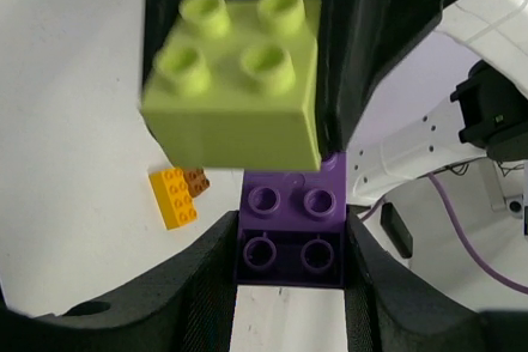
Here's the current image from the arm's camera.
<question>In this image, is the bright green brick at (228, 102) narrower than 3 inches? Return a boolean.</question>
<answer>True</answer>
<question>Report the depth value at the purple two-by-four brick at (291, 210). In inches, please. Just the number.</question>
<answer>5.3</answer>
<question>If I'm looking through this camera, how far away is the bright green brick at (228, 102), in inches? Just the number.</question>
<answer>3.1</answer>
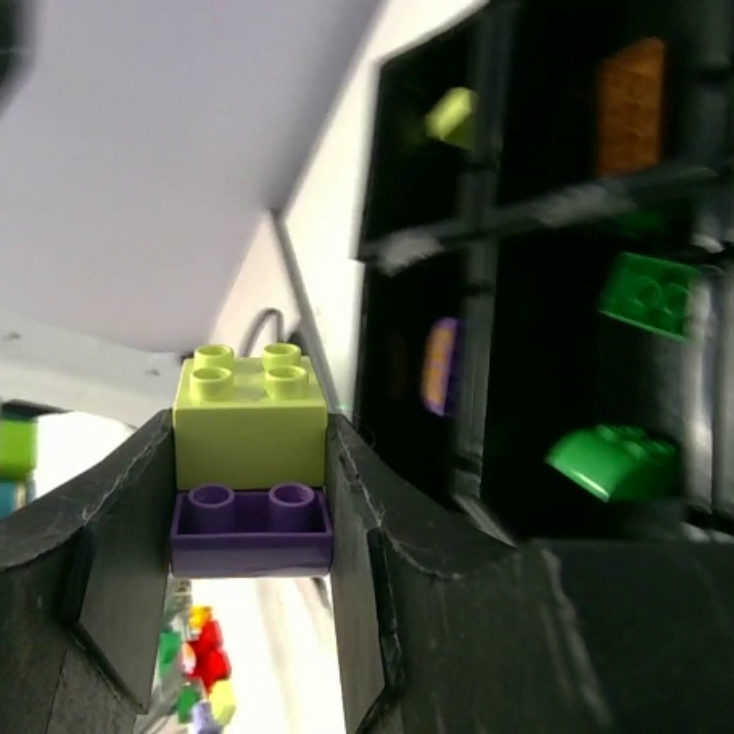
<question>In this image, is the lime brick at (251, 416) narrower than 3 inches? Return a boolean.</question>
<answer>True</answer>
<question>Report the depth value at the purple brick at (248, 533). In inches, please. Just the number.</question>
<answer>4.8</answer>
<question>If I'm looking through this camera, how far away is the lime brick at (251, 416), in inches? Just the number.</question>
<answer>5.1</answer>
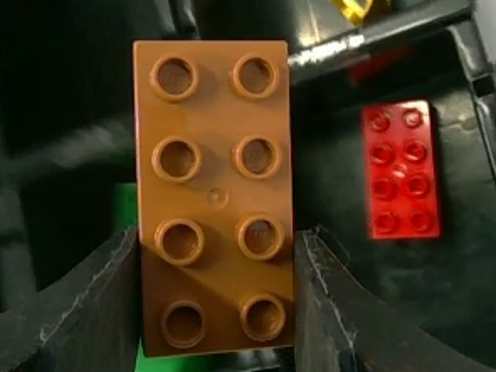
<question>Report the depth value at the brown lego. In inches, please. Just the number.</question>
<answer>5.2</answer>
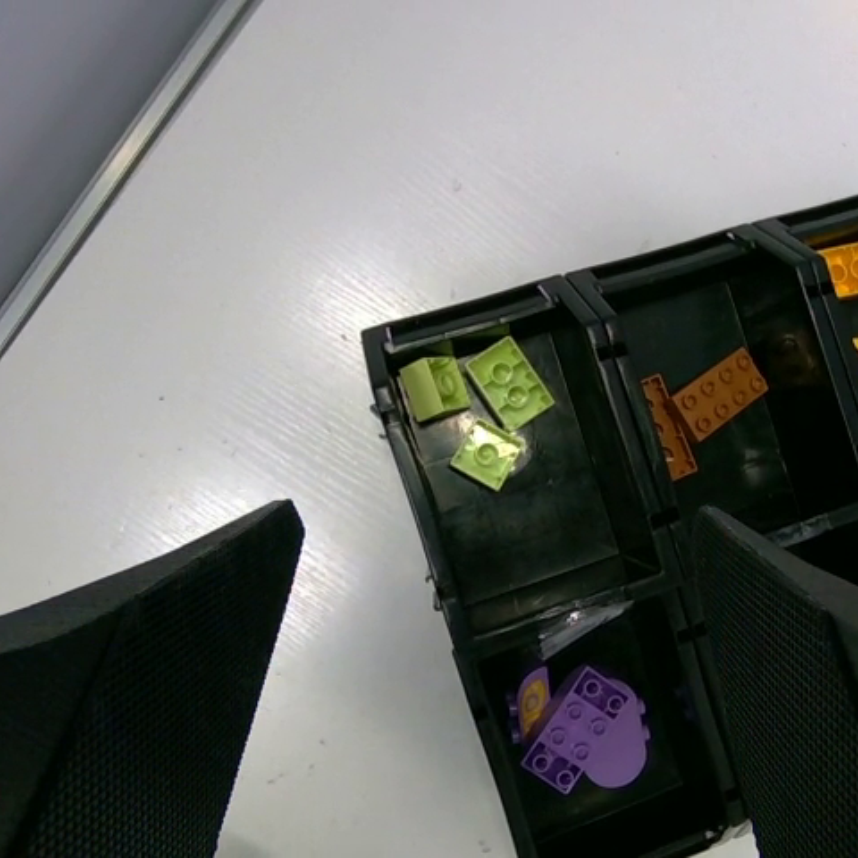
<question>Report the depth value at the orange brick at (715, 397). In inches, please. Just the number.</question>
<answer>16.8</answer>
